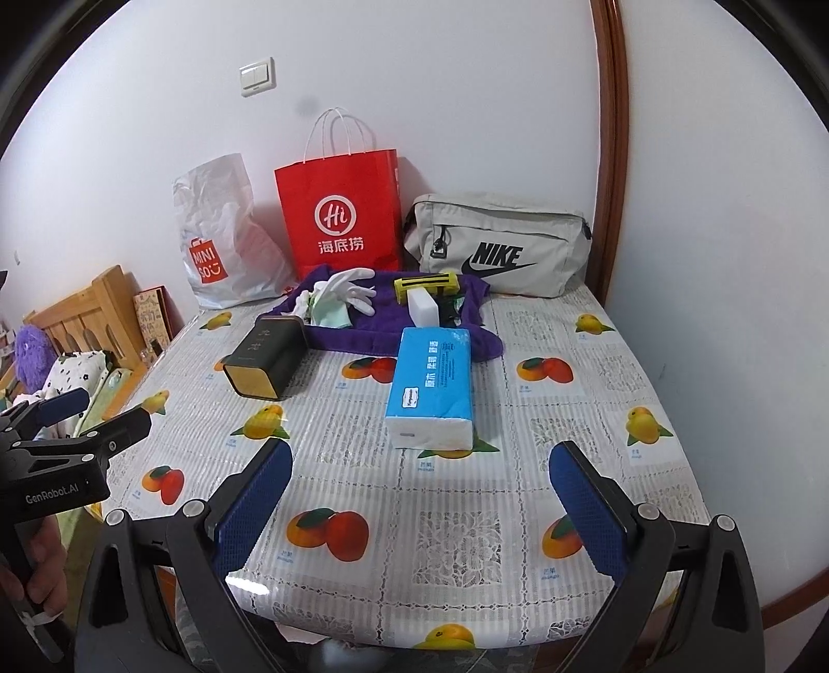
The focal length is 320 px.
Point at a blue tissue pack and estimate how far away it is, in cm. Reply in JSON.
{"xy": [430, 398], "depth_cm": 32.5}
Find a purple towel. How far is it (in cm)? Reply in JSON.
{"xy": [375, 335], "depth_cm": 45.9}
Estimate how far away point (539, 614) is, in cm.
19.0
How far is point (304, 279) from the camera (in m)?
0.631
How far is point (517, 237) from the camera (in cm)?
55.5
